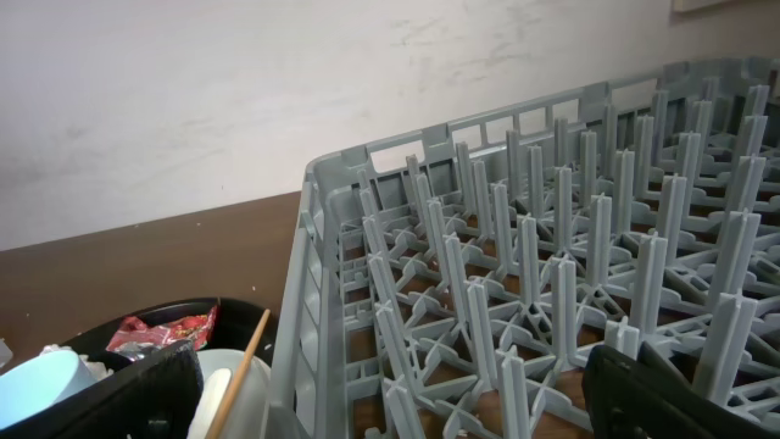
jaw tips to the blue cup forward along the tool axis (cm) ... 11.4
lateral correction for the blue cup ... left
wrist-cam vertical offset from the tool axis to the blue cup (cm; use signs: + is up) ... -12.8
